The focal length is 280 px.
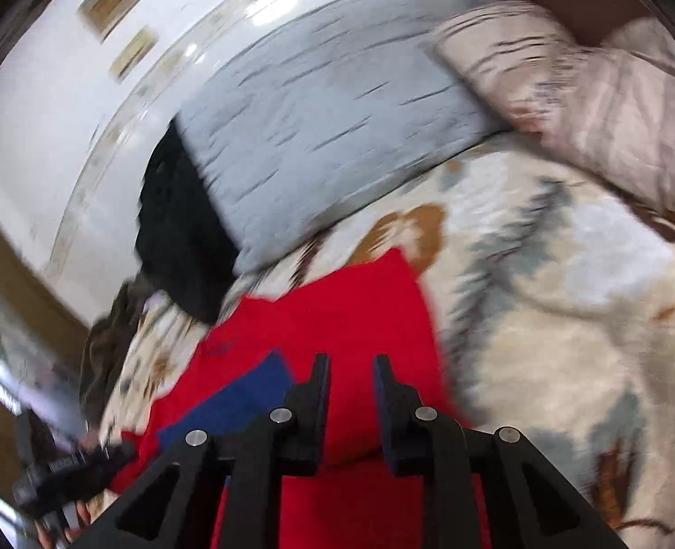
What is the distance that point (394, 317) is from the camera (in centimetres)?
18.6

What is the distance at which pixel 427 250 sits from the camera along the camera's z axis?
0.229 m

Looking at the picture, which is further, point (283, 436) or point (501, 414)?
point (501, 414)

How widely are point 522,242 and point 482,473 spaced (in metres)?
0.162

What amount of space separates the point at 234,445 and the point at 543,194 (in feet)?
0.841

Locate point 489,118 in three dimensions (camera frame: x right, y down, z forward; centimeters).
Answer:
(19.6, -20.9, 28.6)

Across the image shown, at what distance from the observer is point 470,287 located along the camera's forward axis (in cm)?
17.7

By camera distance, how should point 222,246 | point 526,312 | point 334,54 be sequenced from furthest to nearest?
point 222,246 > point 334,54 > point 526,312

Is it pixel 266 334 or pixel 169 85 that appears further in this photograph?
pixel 169 85

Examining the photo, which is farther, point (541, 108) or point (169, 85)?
point (169, 85)

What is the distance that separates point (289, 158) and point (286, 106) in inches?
3.28

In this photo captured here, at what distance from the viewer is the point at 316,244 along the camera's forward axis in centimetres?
36.6

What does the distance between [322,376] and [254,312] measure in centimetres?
20.7

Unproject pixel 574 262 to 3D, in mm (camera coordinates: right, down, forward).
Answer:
(142, -9, 124)

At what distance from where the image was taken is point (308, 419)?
78 mm

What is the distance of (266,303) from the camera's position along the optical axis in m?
0.285

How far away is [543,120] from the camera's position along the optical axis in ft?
0.620

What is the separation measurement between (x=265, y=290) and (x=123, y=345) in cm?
55.4

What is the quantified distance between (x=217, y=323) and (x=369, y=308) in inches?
11.21

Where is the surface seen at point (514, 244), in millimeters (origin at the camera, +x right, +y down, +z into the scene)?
(127, -23, 172)

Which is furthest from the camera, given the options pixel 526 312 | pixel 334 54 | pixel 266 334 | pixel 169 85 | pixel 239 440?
pixel 169 85

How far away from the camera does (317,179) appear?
339mm

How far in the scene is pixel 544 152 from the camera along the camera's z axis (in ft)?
0.678
